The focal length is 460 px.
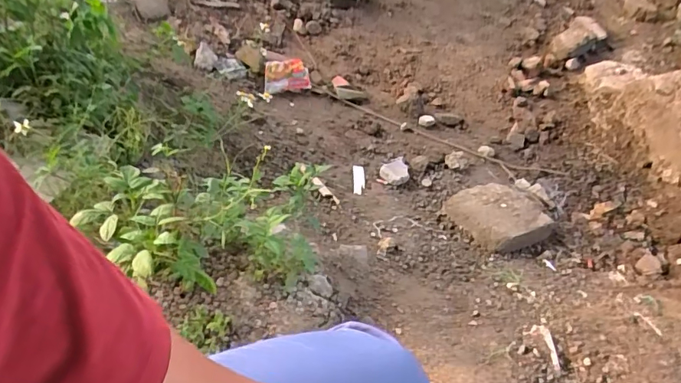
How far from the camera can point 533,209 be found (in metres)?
1.20

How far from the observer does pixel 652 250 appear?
1.18 m

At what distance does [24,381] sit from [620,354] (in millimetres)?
920

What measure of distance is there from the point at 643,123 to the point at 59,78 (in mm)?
1603

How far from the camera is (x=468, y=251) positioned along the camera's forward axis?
1.10 meters

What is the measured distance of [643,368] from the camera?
0.81 metres

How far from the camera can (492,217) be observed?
3.776 feet

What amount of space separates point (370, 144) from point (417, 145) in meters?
0.15

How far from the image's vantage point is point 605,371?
80.9 cm

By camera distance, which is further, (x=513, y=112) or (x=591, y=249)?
(x=513, y=112)

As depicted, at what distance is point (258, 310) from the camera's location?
764 mm

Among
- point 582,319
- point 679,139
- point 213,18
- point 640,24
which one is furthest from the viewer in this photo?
point 640,24

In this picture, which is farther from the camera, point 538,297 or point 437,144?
point 437,144

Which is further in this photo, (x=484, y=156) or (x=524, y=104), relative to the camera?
(x=524, y=104)

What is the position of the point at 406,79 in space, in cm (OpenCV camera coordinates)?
(24.0, -40.9, 169.2)

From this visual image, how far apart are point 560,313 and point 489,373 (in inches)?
9.79

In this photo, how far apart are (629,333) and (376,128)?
0.87m

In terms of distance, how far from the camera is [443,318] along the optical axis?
871mm

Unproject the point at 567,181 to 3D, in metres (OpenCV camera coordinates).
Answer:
(0.680, -0.031, 1.393)

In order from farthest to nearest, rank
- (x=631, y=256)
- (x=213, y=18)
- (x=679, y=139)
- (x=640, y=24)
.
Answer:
(x=640, y=24) → (x=213, y=18) → (x=679, y=139) → (x=631, y=256)

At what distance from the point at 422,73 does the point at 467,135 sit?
346mm

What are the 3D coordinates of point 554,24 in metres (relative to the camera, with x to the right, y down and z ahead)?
(1.012, -0.786, 2.192)

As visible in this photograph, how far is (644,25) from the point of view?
2.19 metres
